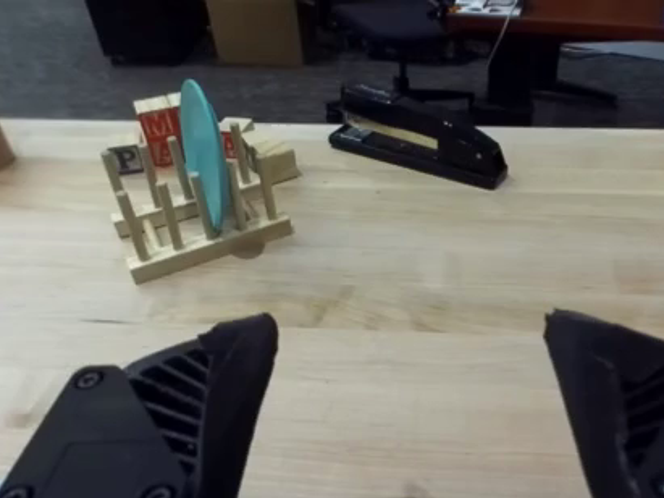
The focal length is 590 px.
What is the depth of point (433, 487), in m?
0.31
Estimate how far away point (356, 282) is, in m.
0.44
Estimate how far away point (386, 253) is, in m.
0.47
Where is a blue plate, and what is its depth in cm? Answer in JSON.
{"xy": [201, 135], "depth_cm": 43.7}
